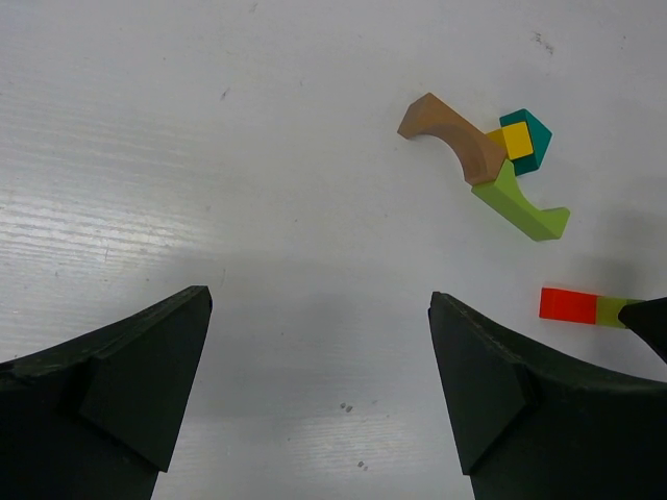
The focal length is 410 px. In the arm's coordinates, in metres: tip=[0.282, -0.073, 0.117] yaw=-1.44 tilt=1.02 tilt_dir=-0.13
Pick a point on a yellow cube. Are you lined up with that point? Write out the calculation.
Yellow cube: pixel (513, 135)
Where the gripper would land if lowered straight down: (255, 294)
Gap right in the image ≈ 0.180 m
Gap up in the image ≈ 0.116 m
Image right, in the arm's axes = (cos(yaw), sin(yaw)) = (cos(-1.44), sin(-1.44)) = (0.130, -0.991)
Image up, in the arm's axes = (-sin(yaw), cos(yaw)) = (0.991, 0.130)
Move = gap right × image right + gap up × image up = 0.180 × (0.130, -0.991) + 0.116 × (0.991, 0.130) = (0.138, -0.163) m
New position = tip + move = (0.282, -0.073) + (0.138, -0.163) = (0.420, -0.236) m
Distance to move = √(0.138² + (-0.163)²) = 0.214 m
Lined up (within 0.02 m)? 0.214 ≥ 0.02, so no
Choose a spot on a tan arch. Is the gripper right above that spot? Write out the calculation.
Tan arch: pixel (429, 117)
Where the gripper would land if lowered straight down: (255, 294)
Gap right in the image ≈ 0.107 m
Gap up in the image ≈ 0.118 m
Image right, in the arm's axes = (cos(yaw), sin(yaw)) = (cos(-1.44), sin(-1.44)) = (0.130, -0.991)
Image up, in the arm's axes = (-sin(yaw), cos(yaw)) = (0.991, 0.130)
Move = gap right × image right + gap up × image up = 0.107 × (0.130, -0.991) + 0.118 × (0.991, 0.130) = (0.131, -0.091) m
New position = tip + move = (0.282, -0.073) + (0.131, -0.091) = (0.413, -0.164) m
Distance to move = √(0.131² + (-0.091)²) = 0.160 m
Lined up (within 0.02 m)? 0.160 ≥ 0.02, so no
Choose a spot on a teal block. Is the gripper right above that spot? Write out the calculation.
Teal block: pixel (540, 134)
Where the gripper would land if lowered straight down: (255, 294)
Gap right in the image ≈ 0.206 m
Gap up in the image ≈ 0.120 m
Image right, in the arm's axes = (cos(yaw), sin(yaw)) = (cos(-1.44), sin(-1.44)) = (0.130, -0.991)
Image up, in the arm's axes = (-sin(yaw), cos(yaw)) = (0.991, 0.130)
Move = gap right × image right + gap up × image up = 0.206 × (0.130, -0.991) + 0.120 × (0.991, 0.130) = (0.146, -0.189) m
New position = tip + move = (0.282, -0.073) + (0.146, -0.189) = (0.428, -0.262) m
Distance to move = √(0.146² + (-0.189)²) = 0.239 m
Lined up (within 0.02 m)? 0.239 ≥ 0.02, so no
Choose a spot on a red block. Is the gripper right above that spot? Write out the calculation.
Red block: pixel (559, 304)
Where the gripper would land if lowered straight down: (255, 294)
Gap right in the image ≈ 0.241 m
Gap up in the image ≈ -0.008 m
Image right, in the arm's axes = (cos(yaw), sin(yaw)) = (cos(-1.44), sin(-1.44)) = (0.130, -0.991)
Image up, in the arm's axes = (-sin(yaw), cos(yaw)) = (0.991, 0.130)
Move = gap right × image right + gap up × image up = 0.241 × (0.130, -0.991) + (-0.008) × (0.991, 0.130) = (0.023, -0.240) m
New position = tip + move = (0.282, -0.073) + (0.023, -0.240) = (0.305, -0.313) m
Distance to move = √(0.023² + (-0.240)²) = 0.241 m
Lined up (within 0.02 m)? 0.241 ≥ 0.02, so no
